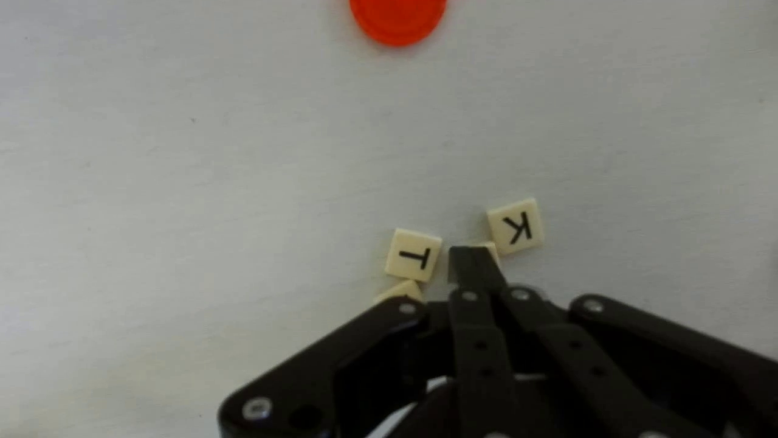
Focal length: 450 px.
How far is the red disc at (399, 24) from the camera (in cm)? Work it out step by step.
Physical span ≈ 2.8 cm
Endpoints: (356, 24), (439, 24)
Apparent span = 439 − 356 = 83 px
Distance = focal length × physical span / apparent span = 450 × 2.8 / 83 = 15.2 cm
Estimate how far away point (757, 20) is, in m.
0.156
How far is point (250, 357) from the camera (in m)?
0.188
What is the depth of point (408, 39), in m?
0.152
